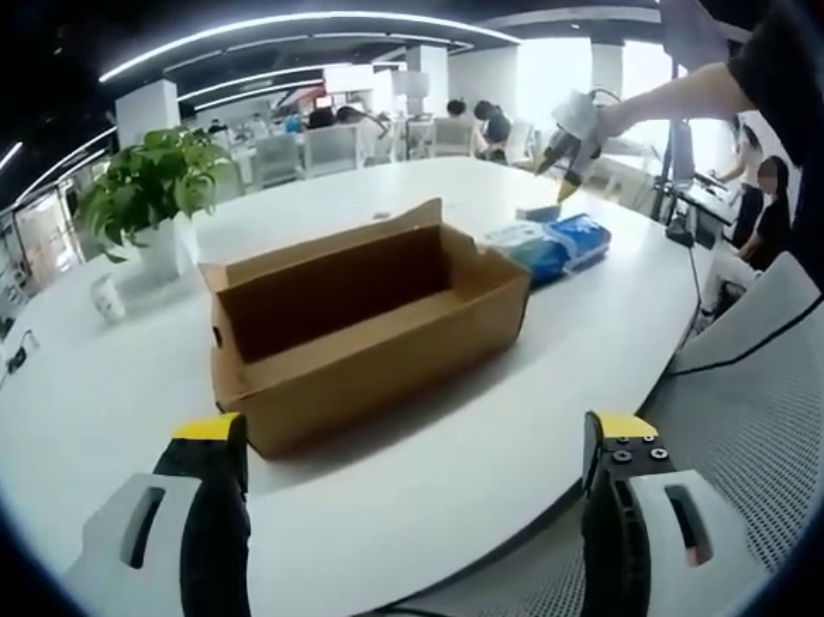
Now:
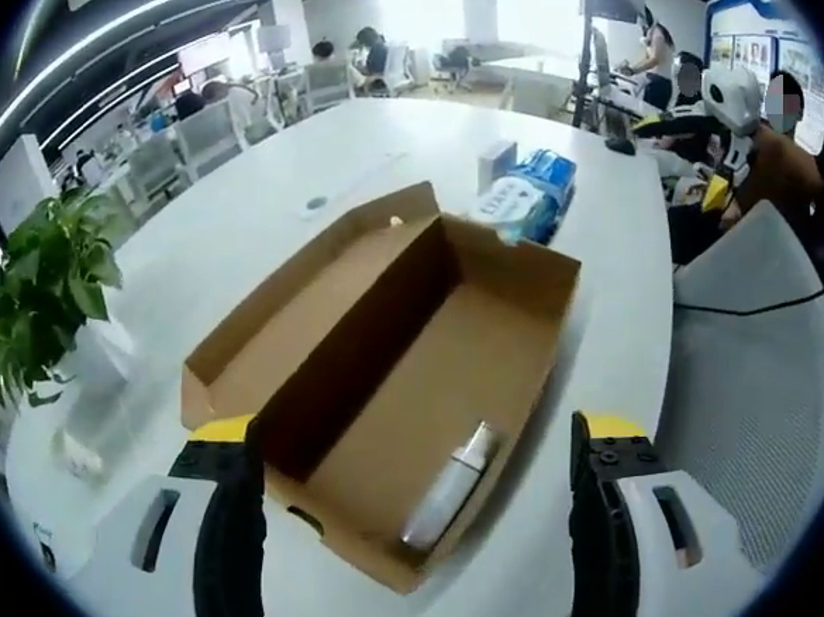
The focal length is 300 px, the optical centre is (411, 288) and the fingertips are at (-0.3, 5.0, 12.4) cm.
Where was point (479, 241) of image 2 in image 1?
[463, 249]
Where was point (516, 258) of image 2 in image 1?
[483, 264]
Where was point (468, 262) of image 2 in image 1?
[456, 272]
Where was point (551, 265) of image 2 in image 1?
[509, 273]
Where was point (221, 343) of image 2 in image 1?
[255, 265]
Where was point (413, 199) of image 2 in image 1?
[427, 211]
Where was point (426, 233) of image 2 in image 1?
[422, 230]
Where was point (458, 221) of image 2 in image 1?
[452, 230]
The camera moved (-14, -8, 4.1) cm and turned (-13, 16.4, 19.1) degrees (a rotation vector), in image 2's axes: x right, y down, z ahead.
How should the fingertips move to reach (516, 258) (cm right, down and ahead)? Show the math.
Match in image 1: (483, 264)
Lens distortion: small
Corrected for the turn = (483, 264) rotated by (13, -16.4, -19.1) degrees = (375, 186)
Disparity in x = 375 − 516 = -141 px
Pixels from centre = 375 − 411 = -36 px
Depth = (focal length × move right − pixels from centre × move ahead) ÷ disparity = (300 × (-14) − (-36) × 4.1) ÷ (-141) = (-4200 − (-147.6)) ÷ (-141) = -4052.4 ÷ (-141) = 28.7 cm
Right of the camera ≈ 10.5 cm
Down from the camera ≈ -3.1 cm
Offset = (right, down, depth) − fingertips = (10.5, -3.1, 28.7) − (-0.3, 5.0, 12.4) = (10.8, -8.1, 16.3) cm
Between the fingers? no
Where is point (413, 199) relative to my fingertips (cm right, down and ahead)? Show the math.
Match in image 1: (427, 211)
Lens distortion: small
Corrected for the turn = (427, 211) rotated by (13, -16.4, -19.1) degrees = (296, 143)
Disparity in x = 296 − 413 = -117 px
Pixels from centre = 296 − 411 = -115 px
Depth = (focal length × move right − pixels from centre × move ahead) ÷ disparity = (300 × (-14) − (-115) × 4.1) ÷ (-117) = (-4200 − (-471.5)) ÷ (-117) = -3728.5 ÷ (-117) = 31.9 cm
Right of the camera ≈ 0.2 cm
Down from the camera ≈ -9.8 cm
Offset = (right, down, depth) − fingertips = (0.2, -9.8, 31.9) − (-0.3, 5.0, 12.4) = (0.5, -14.8, 19.5) cm
Between the fingers? no
